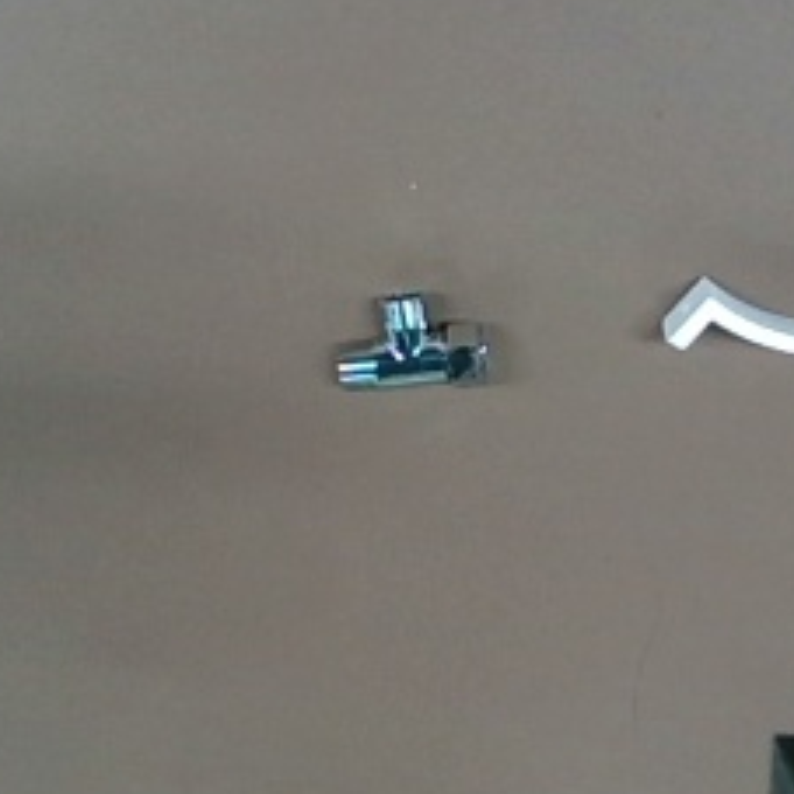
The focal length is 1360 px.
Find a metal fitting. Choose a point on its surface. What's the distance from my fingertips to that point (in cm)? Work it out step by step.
Where the fingertips would meet: pixel (376, 772), depth ≈ 16.4 cm
Metal fitting: pixel (417, 351), depth ≈ 53.7 cm
Forward = object depth - fingertip depth = 53.7 - 16.4 = 37.3 cm
Right of the fingertips ≈ -0.7 cm
Down from the fingertips ≈ -2.6 cm
Straight-line distance = √(forward² + right² + down²) = √(37.3² + (-0.7)² + (-2.6)²) = 37.4 cm
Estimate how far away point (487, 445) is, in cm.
55.8
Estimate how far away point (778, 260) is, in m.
0.536
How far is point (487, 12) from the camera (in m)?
0.522
